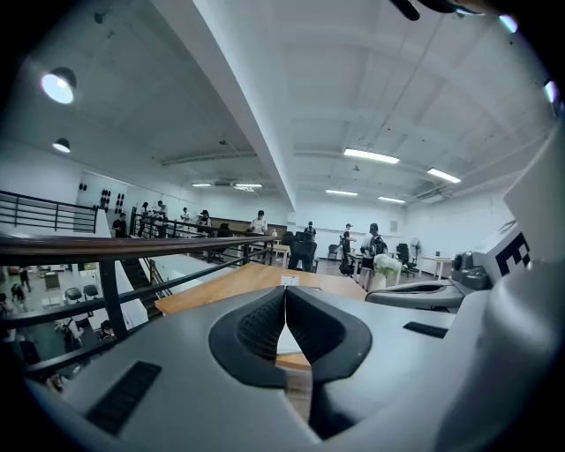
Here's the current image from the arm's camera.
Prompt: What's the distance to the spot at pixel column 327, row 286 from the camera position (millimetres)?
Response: I'd estimate 899 millimetres.

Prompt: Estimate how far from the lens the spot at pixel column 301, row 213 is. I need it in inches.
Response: It's about 221.9 inches away.

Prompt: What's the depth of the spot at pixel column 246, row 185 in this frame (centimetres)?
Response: It's about 546.7 centimetres away.

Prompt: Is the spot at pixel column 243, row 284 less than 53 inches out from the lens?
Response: Yes

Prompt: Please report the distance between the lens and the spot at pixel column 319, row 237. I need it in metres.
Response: Estimated at 5.482 metres.

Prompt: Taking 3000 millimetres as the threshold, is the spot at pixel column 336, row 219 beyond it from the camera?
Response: Yes

